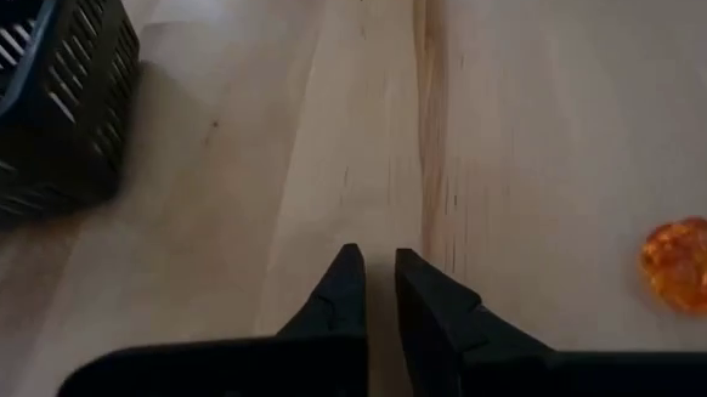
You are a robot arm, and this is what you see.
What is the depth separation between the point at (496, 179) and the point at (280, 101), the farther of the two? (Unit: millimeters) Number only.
34

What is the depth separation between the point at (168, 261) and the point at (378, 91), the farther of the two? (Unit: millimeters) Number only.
21

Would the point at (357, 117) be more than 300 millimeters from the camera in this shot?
No

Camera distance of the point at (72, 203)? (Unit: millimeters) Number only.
140

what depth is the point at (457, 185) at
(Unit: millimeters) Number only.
123

